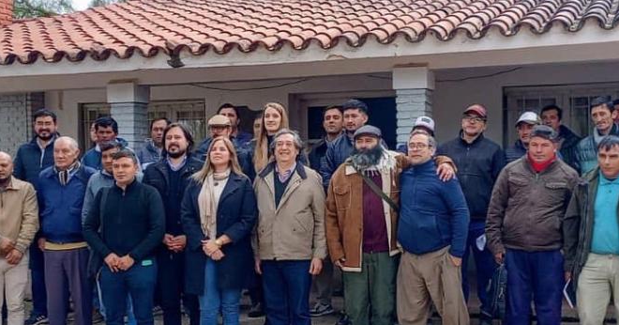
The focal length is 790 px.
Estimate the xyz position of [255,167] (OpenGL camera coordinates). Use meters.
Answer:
(-0.38, -0.04, -5.60)

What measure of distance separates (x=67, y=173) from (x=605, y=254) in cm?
381

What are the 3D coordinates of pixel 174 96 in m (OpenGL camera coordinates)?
(-1.62, 0.79, -9.44)

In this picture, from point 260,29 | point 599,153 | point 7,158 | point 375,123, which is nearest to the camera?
point 599,153

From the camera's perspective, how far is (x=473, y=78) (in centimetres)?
831

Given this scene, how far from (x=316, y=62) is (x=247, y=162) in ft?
4.23

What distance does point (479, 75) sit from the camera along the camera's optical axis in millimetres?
8288

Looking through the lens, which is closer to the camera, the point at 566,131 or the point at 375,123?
the point at 566,131

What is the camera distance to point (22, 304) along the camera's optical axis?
6061 millimetres

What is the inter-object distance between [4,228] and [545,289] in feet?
12.7

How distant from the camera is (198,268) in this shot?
5312mm

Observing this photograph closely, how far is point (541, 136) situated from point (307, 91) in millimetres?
4172

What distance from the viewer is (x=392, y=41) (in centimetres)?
614

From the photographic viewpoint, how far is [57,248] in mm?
5844

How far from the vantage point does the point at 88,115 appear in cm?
999

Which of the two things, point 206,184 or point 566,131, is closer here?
point 206,184

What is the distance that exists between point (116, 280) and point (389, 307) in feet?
6.15

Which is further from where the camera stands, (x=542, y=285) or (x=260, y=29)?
(x=260, y=29)

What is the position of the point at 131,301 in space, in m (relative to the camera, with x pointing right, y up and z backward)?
(-1.25, -0.97, -5.52)

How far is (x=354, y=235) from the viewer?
5.24 metres

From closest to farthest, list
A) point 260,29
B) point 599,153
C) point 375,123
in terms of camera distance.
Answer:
point 599,153 → point 260,29 → point 375,123

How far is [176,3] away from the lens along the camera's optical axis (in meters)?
10.9

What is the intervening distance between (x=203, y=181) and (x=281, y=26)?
2510 millimetres
